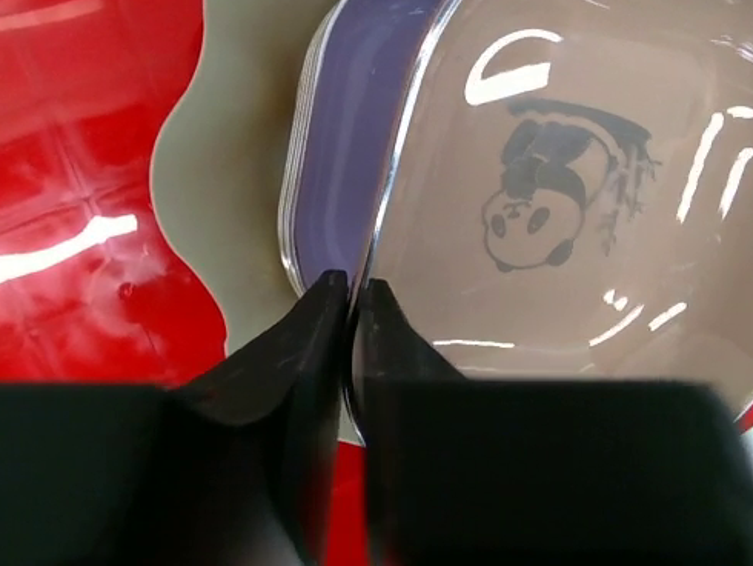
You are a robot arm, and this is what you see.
- After a 8.3 centimeters push forward along its pointing axis, is the end effector still shy of the tan plate near (624, 197)?
[A] Yes
[B] No
- B
- Which direction and how far sideways to align the fingertips with the tan plate near (624, 197)?
[A] right: 7.9 centimeters
[B] left: 7.9 centimeters
- A
